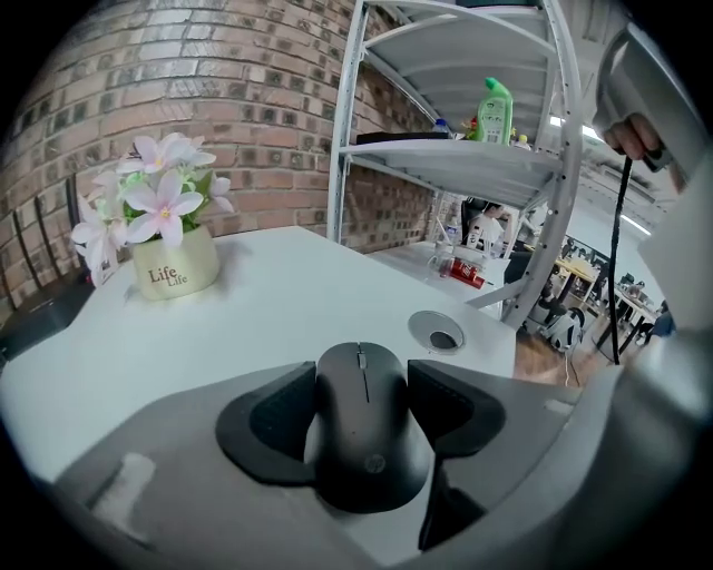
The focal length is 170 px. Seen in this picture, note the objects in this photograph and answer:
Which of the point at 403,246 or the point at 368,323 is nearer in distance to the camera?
the point at 368,323

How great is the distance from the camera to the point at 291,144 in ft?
1.297

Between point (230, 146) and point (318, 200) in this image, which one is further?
point (318, 200)

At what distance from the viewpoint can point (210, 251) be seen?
188 mm

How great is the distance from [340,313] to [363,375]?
95 millimetres

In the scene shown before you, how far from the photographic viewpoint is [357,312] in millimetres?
185

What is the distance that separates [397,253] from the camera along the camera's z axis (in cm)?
87.9

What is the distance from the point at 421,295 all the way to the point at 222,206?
0.304 metres

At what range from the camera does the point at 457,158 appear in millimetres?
313

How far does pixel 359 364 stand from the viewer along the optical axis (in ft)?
0.317

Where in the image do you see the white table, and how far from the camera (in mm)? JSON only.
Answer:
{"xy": [279, 300], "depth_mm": 186}

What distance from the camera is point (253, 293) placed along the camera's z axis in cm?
19.0

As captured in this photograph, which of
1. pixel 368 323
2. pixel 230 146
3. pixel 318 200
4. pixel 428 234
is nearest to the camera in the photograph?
pixel 368 323

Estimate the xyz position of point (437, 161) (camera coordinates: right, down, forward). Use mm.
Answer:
(226, -344, 408)

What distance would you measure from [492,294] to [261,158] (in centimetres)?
64.6

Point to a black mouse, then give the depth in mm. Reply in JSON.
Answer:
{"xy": [364, 429], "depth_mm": 66}

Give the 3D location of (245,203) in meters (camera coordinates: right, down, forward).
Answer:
(-0.314, -0.210, 0.388)

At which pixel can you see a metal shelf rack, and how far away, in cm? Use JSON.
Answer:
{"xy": [469, 155], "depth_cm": 25.7}

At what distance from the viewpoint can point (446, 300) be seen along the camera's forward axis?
228mm

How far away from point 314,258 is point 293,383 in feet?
0.836
